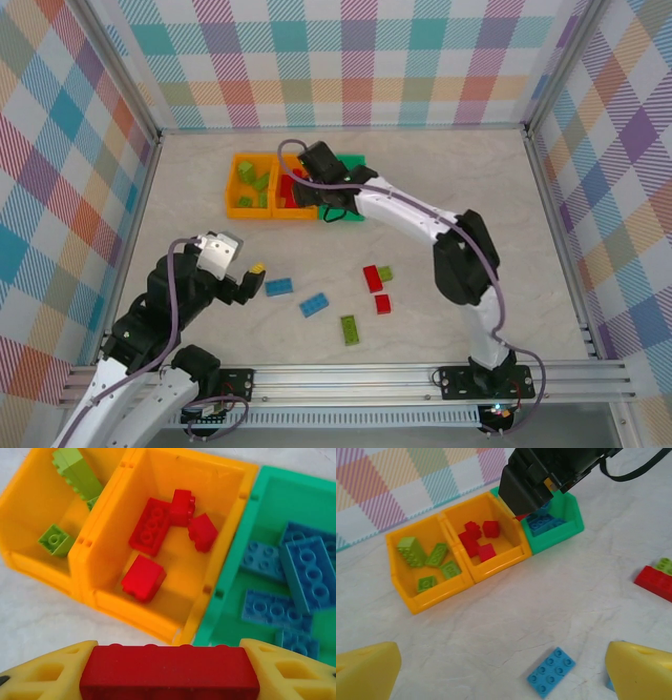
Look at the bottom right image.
Prompt: From the spot at (440,621), how far is the loose blue brick @ (551,671)? Measure in cm. Round it. Spell it out.
Response: Twenty-one centimetres.

Prompt: How far off is the spot at (664,535) from whoever took this picture? Measure in cm. Round it. Spell it out.
Response: Forty centimetres.

Prompt: Depth of the spot at (565,505) from the viewer? Measure in cm. Round it. Spell it out.
Response: Forty-two centimetres.

Prompt: how far the spot at (565,505) from the spot at (601,498)
Measure in cm. Round it. Spell it out.
Response: Fifteen centimetres.

